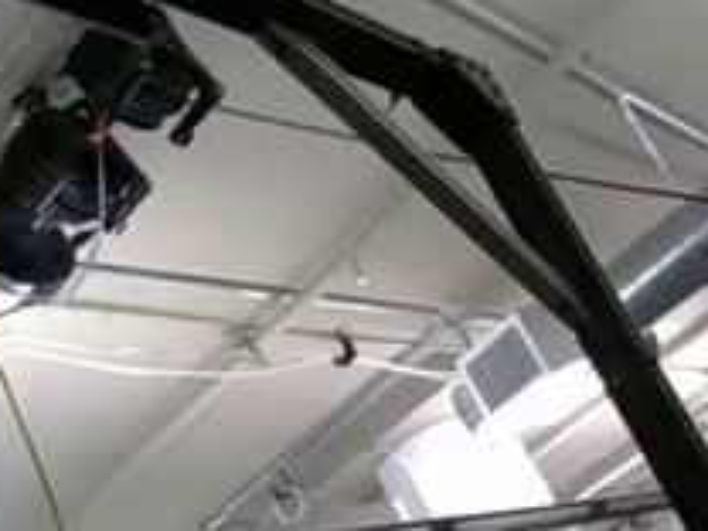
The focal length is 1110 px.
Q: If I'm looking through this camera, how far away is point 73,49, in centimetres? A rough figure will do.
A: 254 cm
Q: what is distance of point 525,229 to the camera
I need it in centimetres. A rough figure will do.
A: 86 cm
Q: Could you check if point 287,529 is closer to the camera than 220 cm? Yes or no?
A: no
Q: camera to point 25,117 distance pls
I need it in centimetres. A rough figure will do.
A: 270 cm
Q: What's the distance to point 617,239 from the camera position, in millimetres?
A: 4076 mm
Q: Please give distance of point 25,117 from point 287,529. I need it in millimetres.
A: 2969 mm
